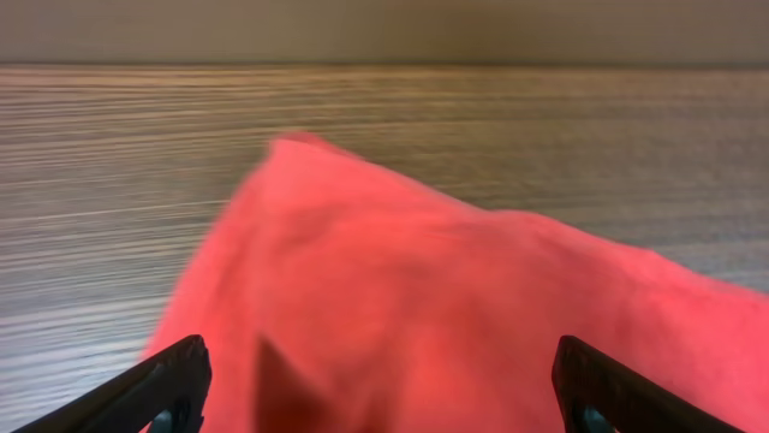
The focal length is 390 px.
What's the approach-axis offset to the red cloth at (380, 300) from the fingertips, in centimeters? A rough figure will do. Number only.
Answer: 4
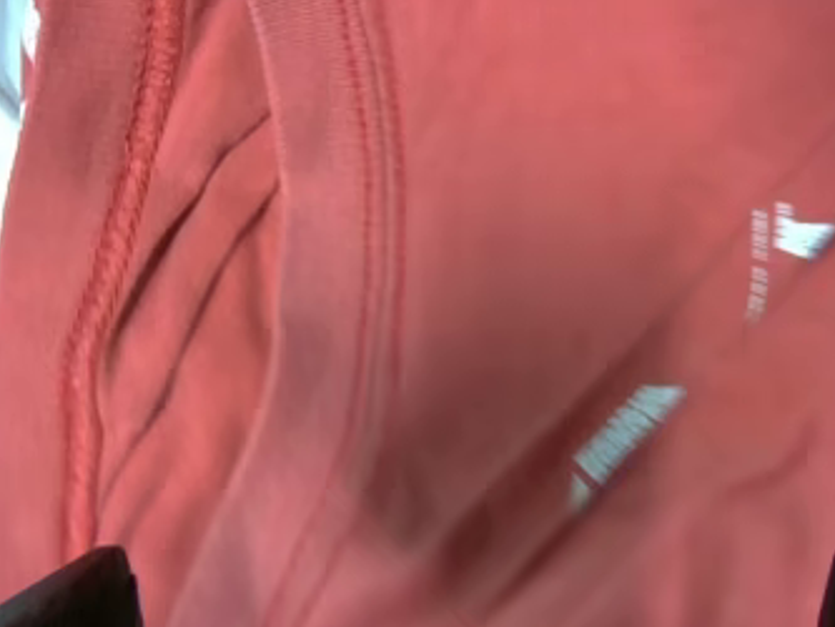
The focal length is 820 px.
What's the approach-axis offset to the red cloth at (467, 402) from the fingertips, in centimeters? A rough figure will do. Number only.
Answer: 6
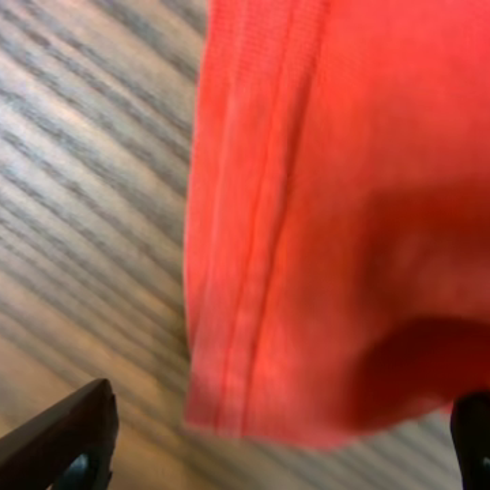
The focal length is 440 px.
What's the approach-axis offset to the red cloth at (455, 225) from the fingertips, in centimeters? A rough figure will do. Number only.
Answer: 1
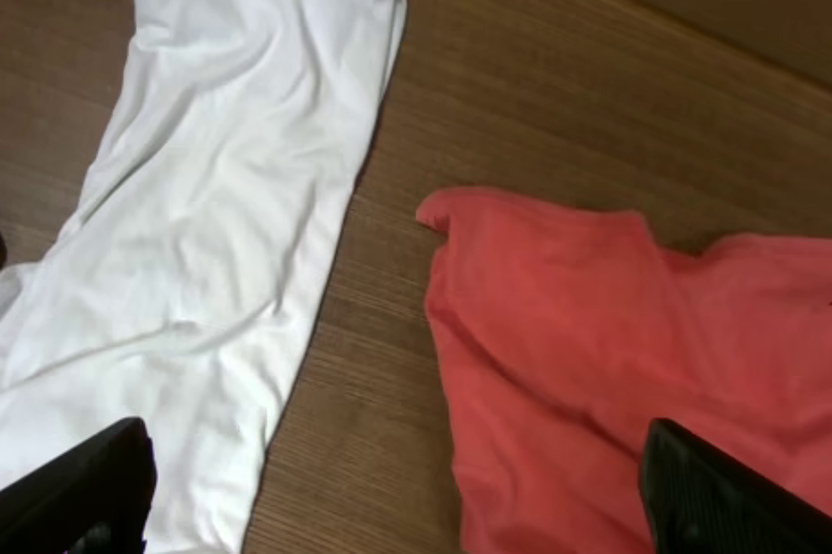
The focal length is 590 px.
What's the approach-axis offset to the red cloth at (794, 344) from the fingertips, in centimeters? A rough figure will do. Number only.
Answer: 20
